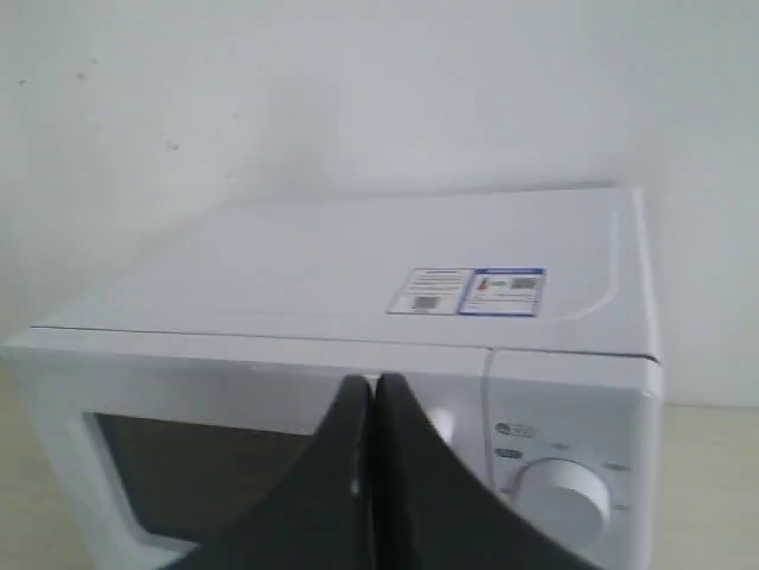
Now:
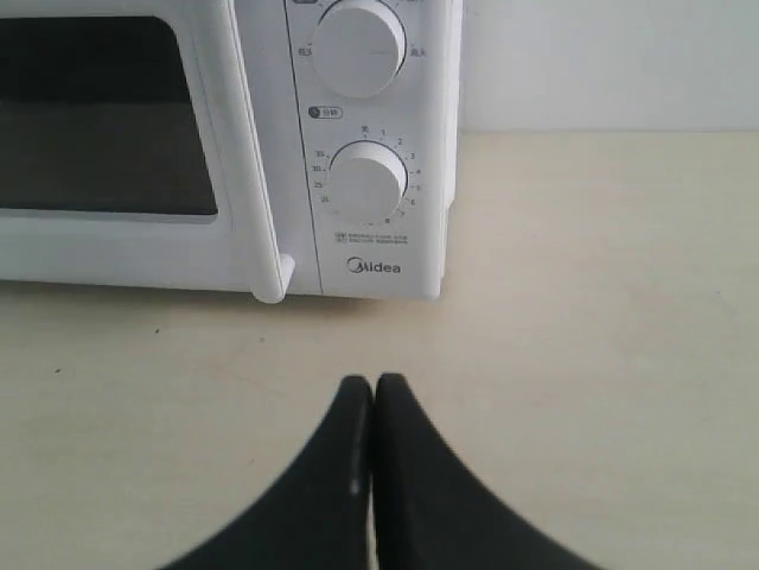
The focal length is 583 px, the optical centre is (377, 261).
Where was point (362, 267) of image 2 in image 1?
out of view
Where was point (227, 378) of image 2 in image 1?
out of view
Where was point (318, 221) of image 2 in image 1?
out of view
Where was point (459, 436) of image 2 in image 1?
out of view
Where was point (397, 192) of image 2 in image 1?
out of view
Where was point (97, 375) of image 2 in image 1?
out of view
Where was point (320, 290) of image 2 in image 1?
out of view
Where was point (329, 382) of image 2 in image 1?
out of view
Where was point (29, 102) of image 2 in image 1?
[254, 482]
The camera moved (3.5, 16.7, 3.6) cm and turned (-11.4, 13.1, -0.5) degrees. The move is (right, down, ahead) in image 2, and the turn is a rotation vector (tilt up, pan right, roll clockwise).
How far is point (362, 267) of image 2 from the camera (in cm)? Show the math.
Match in image 1: out of view, so can't triangulate
Depth ≈ 37.9 cm
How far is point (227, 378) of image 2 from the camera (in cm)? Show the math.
Match in image 1: out of view, so can't triangulate
Depth ≈ 37.2 cm
